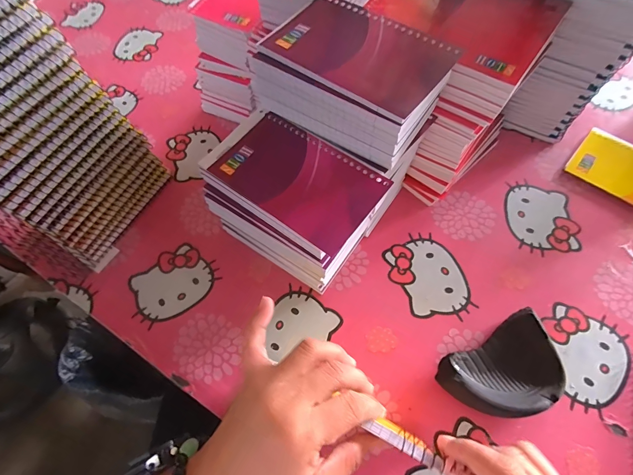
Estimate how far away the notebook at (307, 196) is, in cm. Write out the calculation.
Opposite edges: (230, 134), (360, 226)
True size ≈ 13.0 cm
Size in pixels = sqrt((360 - 230)^2 + (226 - 134)^2) = 159 px
Focal length ≈ 330 px
Distance from the camera = focal length * true size / size in pixels = 330 * 13.0 / 159 = 27.0 cm
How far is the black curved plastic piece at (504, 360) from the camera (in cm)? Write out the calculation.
Opposite edges: (442, 388), (543, 325)
True size ≈ 10.1 cm
Size in pixels = sqrt((543 - 442)^2 + (388 - 325)^2) = 119 px
Distance from the camera = focal length * true size / size in pixels = 330 * 10.1 / 119 = 28.0 cm
